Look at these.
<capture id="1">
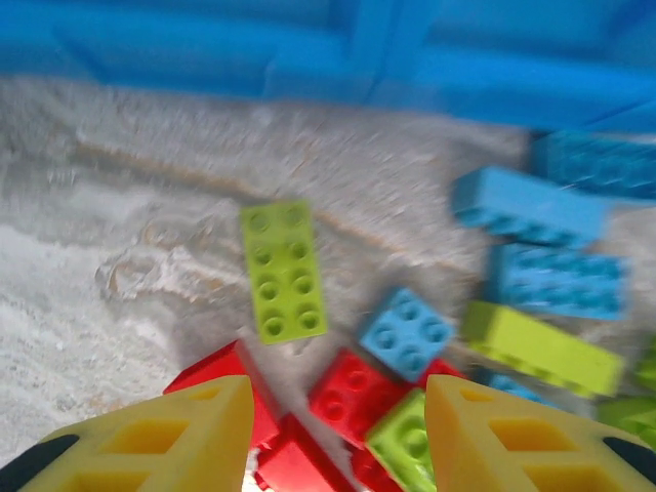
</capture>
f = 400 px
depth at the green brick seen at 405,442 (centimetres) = 16
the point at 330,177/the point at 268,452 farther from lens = point at 330,177
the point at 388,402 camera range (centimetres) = 18
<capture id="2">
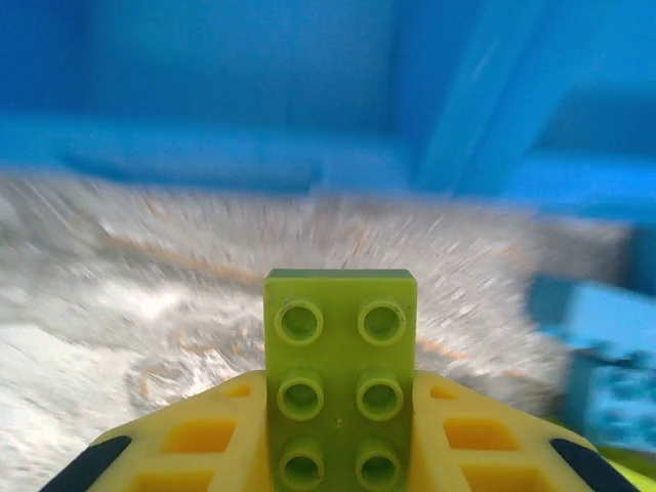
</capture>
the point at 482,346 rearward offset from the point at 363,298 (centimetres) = 9
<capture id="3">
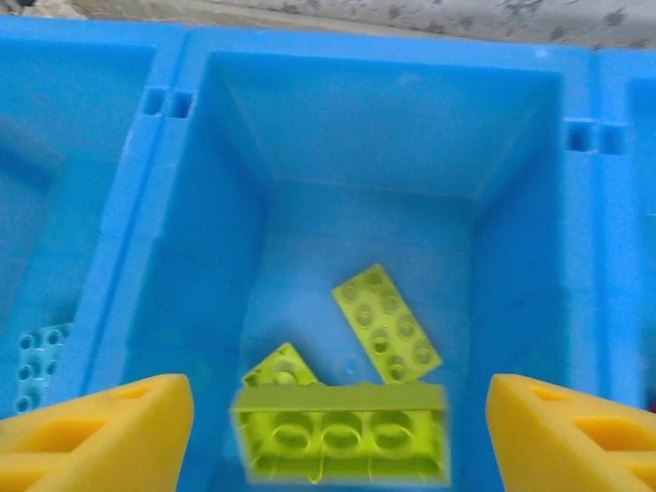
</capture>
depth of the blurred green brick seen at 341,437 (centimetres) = 11
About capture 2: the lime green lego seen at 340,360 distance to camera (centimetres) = 8
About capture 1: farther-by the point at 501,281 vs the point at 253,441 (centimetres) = 4
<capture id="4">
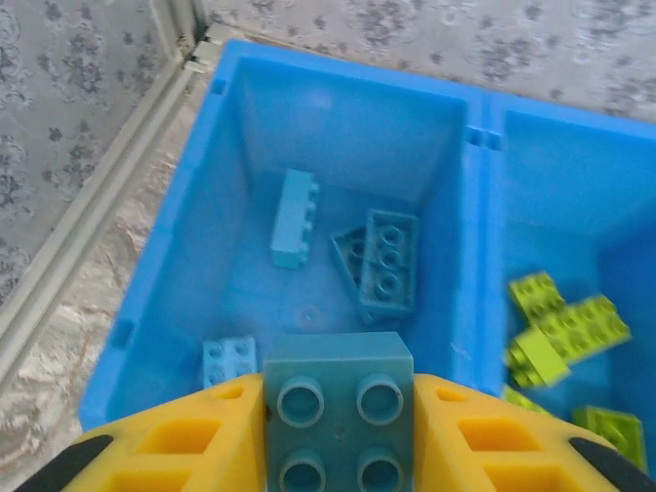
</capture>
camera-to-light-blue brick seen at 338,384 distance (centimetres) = 8
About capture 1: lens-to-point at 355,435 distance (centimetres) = 17
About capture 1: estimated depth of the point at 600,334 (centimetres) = 22
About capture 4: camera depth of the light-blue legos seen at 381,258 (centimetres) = 25
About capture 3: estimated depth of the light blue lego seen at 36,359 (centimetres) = 22
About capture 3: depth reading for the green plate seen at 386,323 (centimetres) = 22
